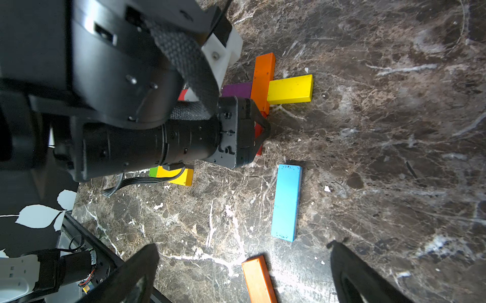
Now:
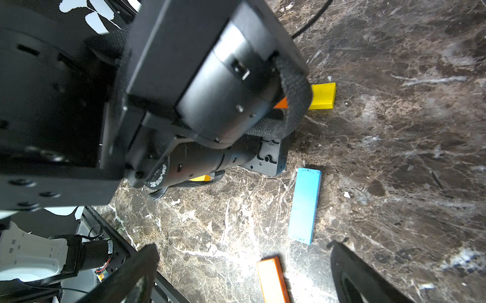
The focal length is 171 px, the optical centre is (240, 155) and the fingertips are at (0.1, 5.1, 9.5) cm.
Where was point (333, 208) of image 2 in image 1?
[315, 203]
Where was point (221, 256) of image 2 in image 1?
[207, 259]
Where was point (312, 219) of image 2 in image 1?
[294, 215]
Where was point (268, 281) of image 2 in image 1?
[254, 281]
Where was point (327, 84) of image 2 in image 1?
[304, 76]
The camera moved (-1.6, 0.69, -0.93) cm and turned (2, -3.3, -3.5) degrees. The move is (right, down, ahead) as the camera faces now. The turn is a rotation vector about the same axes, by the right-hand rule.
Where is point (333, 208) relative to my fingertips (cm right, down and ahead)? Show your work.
Match in image 1: (315, 203)
Lens distortion: small
Corrected for the turn = (315, 203) rotated by (-2, 3.3, 3.5) degrees = (325, 216)
Disparity in x = 325 - 333 = -8 px, too small to triangulate
Depth by eye: about 21.2 cm
Right of the camera: about 11.6 cm
Down from the camera: about 6.2 cm
From the fingertips = (right, down, depth) - fingertips = (11.6, 6.2, 21.2) - (0.1, 5.1, 9.5) = (11.5, 1.1, 11.7) cm
Between the fingers? no
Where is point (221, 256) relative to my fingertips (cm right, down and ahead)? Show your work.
Match in image 1: (207, 259)
Lens distortion: small
Corrected for the turn = (207, 259) rotated by (-2, 3.3, 3.5) degrees = (210, 264)
Disparity in x = 210 - 221 = -11 px
Pixels from centre = 210 - 240 = -30 px
Depth = (focal length * move right - pixels from centre * move ahead) / disparity = (171 * (-1.6) - (-30) * (-0.93)) / (-11) = (-273.6 - 27.9) / (-11) = -301.5 / (-11) = 27.4 cm
Right of the camera: about -3.1 cm
Down from the camera: about 15.1 cm
From the fingertips = (right, down, depth) - fingertips = (-3.1, 15.1, 27.4) - (0.1, 5.1, 9.5) = (-3.2, 10.0, 17.9) cm
Between the fingers? no
